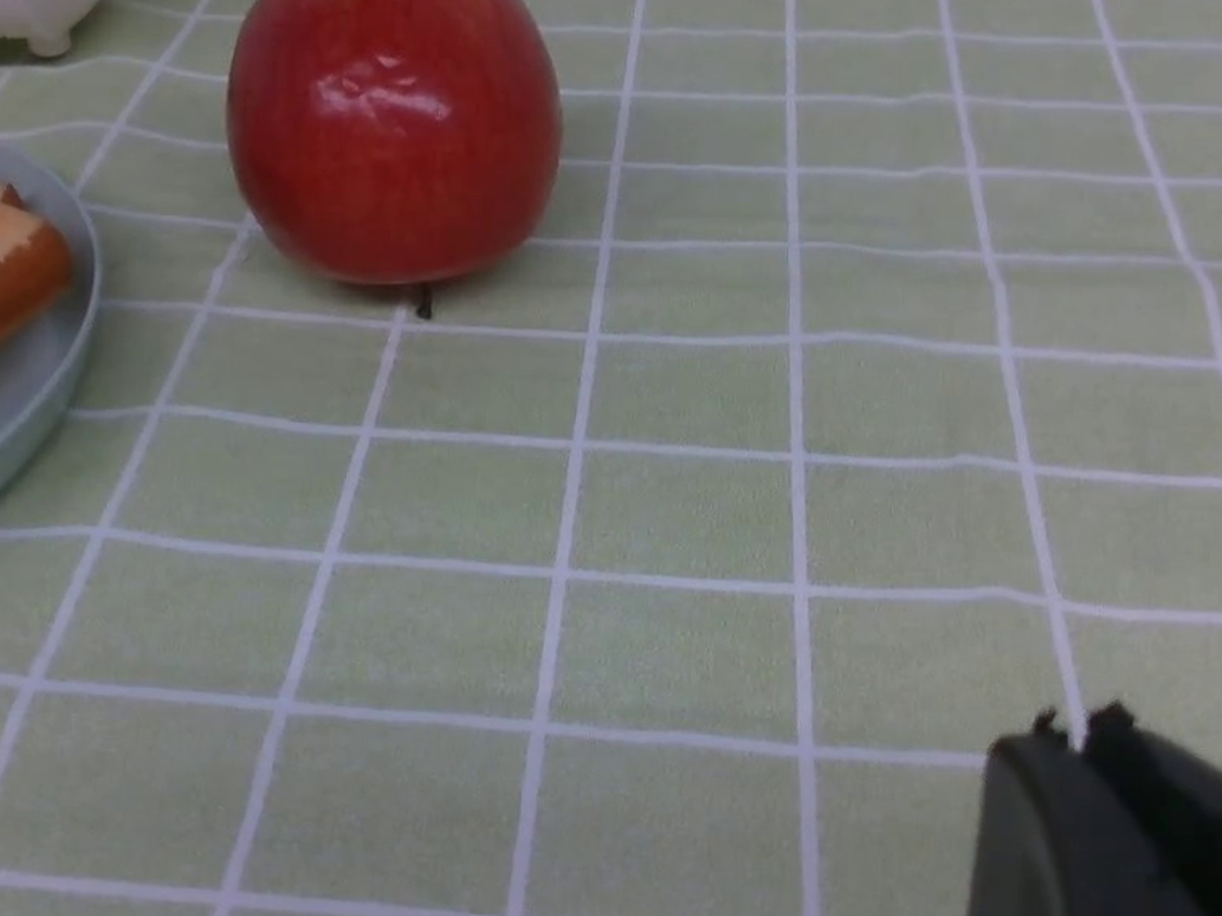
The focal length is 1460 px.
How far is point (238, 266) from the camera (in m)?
0.380
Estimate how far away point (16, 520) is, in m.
0.314
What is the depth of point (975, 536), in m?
0.302
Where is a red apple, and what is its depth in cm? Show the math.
Position in the image: (394, 107)
Endpoints: (227, 117), (560, 117)
Size in the image = 560 - 227 = 333 px
Physical size: about 7.6 cm
Depth = focal length * physical size / size in the image = 1460 * 7.6 / 333 = 33.3 cm
